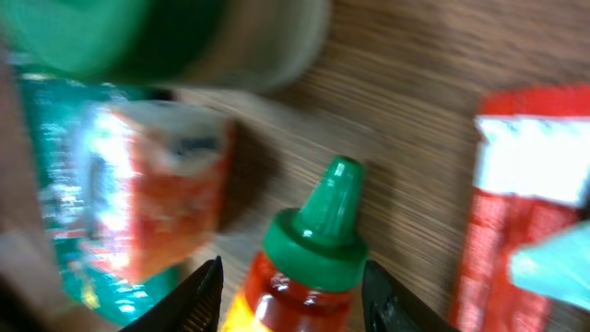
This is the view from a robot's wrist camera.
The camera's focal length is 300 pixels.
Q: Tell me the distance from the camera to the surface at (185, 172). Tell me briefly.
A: 4.9 in from the camera.
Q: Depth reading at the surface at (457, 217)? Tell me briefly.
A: I'd say 4.4 in.
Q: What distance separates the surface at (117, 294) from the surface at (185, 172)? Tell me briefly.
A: About 5.4 in, straight-line.
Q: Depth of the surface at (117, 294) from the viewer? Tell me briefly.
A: That's 7.9 in.
